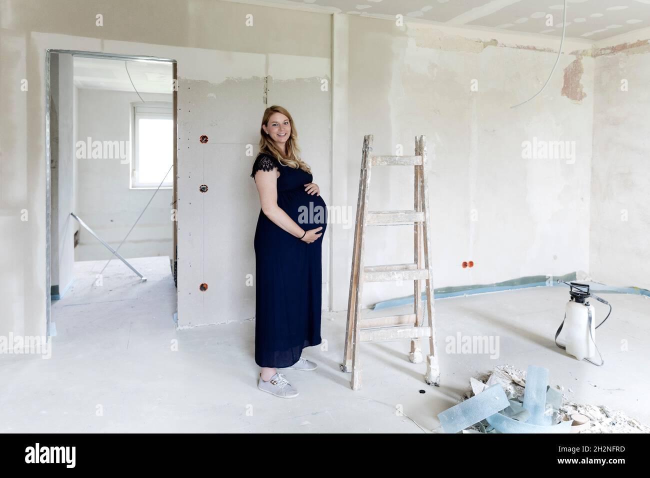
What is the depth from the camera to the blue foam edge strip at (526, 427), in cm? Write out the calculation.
Edges: (486, 420), (570, 430)
Real span parallel to the image plane ≈ 35.2 cm
Apparent span = sqrt((570 - 486)^2 + (430 - 420)^2) = 85 px
Focal length ≈ 460 px
Depth = focal length * real span / apparent span = 460 * 35.2 / 85 = 190.5 cm
